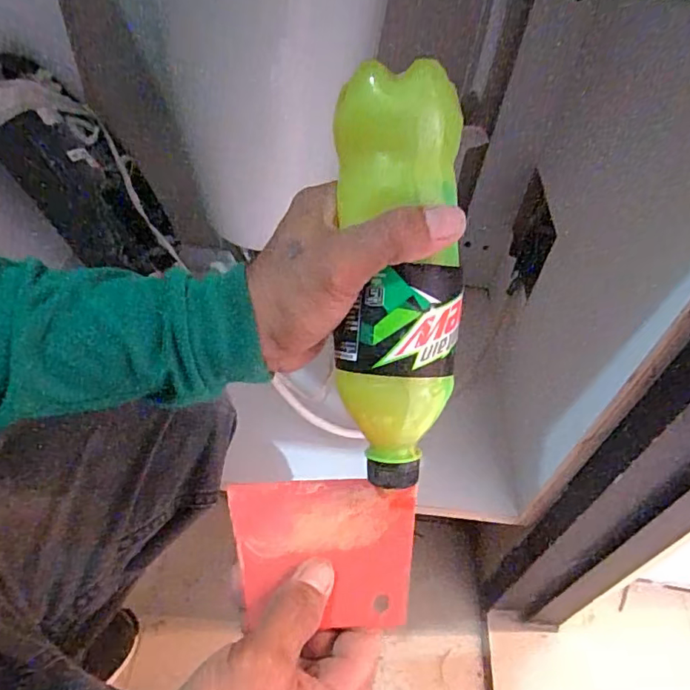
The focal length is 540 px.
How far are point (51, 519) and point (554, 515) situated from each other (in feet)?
1.458

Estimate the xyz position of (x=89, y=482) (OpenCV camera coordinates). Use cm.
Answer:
(-18.9, 10.2, 39.0)

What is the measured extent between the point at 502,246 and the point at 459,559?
43.2 cm

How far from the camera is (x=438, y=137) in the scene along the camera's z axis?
0.845 feet

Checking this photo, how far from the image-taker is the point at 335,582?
0.950 ft

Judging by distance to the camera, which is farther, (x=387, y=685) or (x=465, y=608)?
(x=465, y=608)

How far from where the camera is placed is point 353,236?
0.874 ft

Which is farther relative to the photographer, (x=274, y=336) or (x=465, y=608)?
(x=465, y=608)

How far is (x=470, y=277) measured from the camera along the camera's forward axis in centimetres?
78.9

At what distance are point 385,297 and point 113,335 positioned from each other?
14.0 centimetres

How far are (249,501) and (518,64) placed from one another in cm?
48.3

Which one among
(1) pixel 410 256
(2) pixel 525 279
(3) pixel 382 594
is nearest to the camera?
(1) pixel 410 256

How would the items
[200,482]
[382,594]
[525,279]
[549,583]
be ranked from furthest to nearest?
[525,279]
[549,583]
[200,482]
[382,594]

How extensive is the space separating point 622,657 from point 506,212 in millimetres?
588

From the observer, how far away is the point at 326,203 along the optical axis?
0.301 m

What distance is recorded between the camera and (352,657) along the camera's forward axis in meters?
0.260

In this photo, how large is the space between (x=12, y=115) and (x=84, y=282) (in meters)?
0.354

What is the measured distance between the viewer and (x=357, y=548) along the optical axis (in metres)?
0.300

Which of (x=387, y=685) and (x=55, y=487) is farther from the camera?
(x=387, y=685)

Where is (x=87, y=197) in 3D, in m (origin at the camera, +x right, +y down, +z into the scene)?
(-0.281, -0.161, 0.591)

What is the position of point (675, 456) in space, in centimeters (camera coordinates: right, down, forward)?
(24.5, 8.3, 39.5)

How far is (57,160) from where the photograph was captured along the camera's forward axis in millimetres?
553

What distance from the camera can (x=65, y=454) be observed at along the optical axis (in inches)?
15.19
